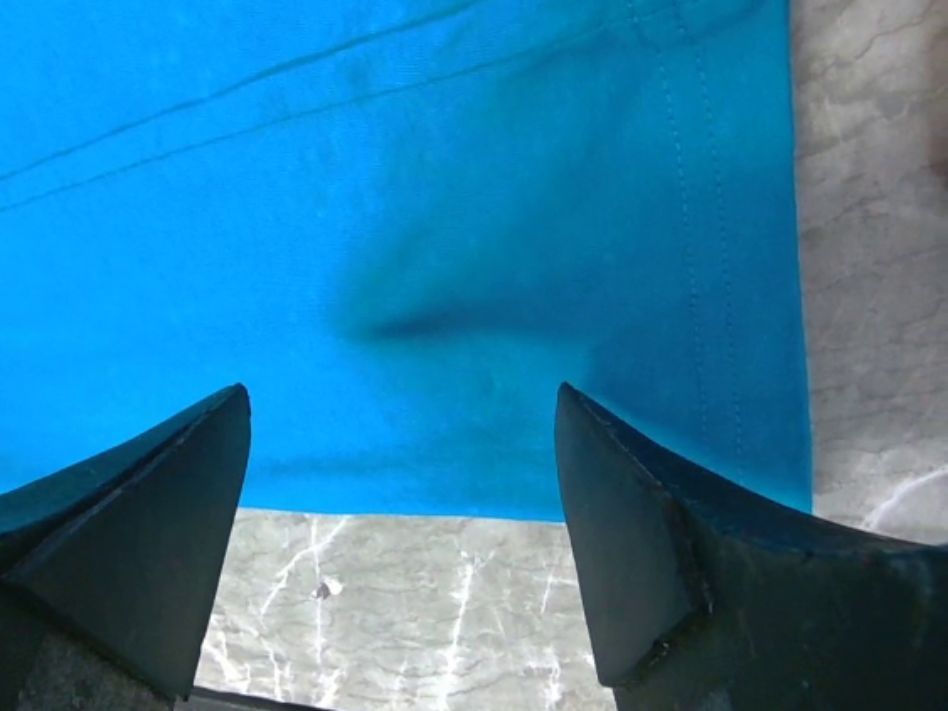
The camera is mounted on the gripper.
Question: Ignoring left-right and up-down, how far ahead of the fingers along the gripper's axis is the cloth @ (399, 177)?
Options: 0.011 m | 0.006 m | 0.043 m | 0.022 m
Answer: 0.043 m

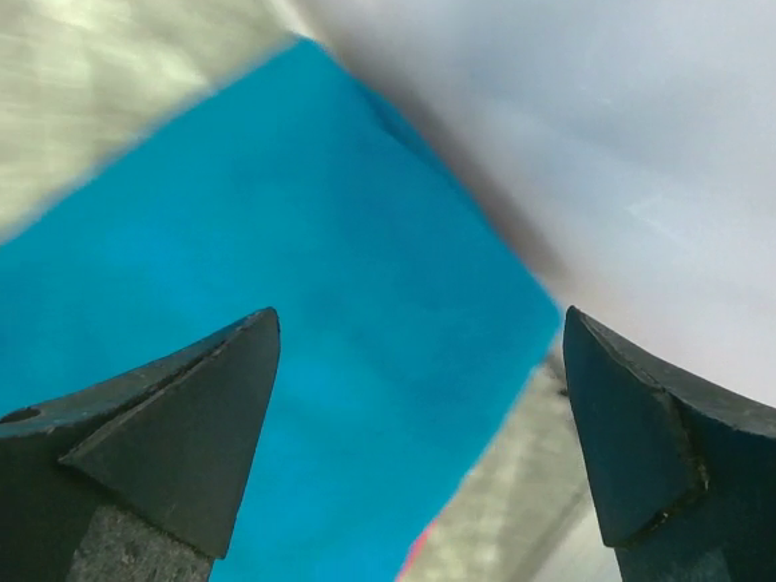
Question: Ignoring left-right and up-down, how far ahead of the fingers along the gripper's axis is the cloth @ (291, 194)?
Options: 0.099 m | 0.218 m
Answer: 0.099 m

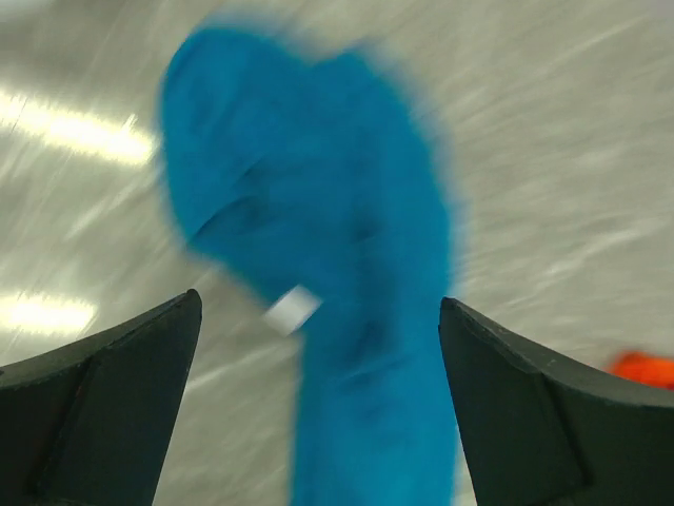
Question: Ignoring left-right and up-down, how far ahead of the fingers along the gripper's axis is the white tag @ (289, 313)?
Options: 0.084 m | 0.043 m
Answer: 0.084 m

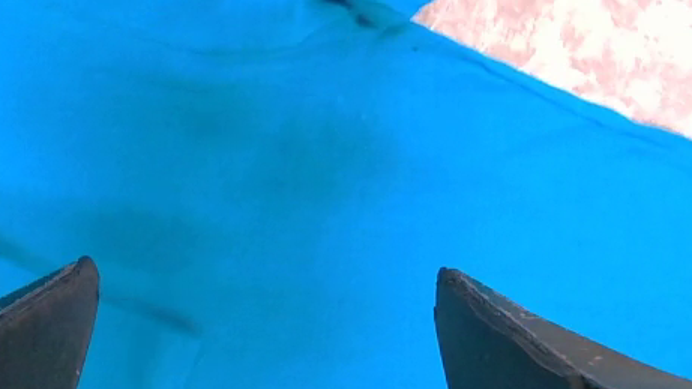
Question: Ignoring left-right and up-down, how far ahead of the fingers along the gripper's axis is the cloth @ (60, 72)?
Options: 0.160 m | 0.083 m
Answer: 0.083 m

